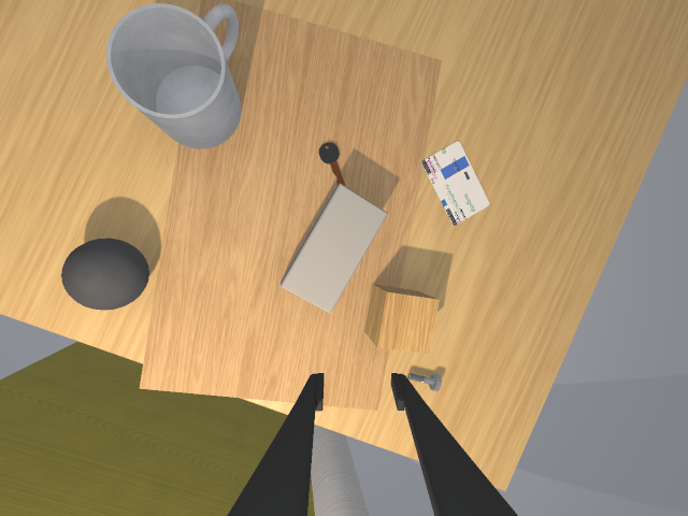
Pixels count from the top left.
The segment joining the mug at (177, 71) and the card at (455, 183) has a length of 12.7 inches.
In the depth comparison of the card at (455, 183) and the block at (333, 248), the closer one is the block.
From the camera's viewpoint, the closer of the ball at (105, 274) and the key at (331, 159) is the ball.
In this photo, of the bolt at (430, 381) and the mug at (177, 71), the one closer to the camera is the mug.
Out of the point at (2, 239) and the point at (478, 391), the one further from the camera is the point at (478, 391).
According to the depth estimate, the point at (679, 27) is 17.3 inches from the camera.
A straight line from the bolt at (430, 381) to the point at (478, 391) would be 3.0 inches long.
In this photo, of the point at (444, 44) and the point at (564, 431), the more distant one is the point at (564, 431).
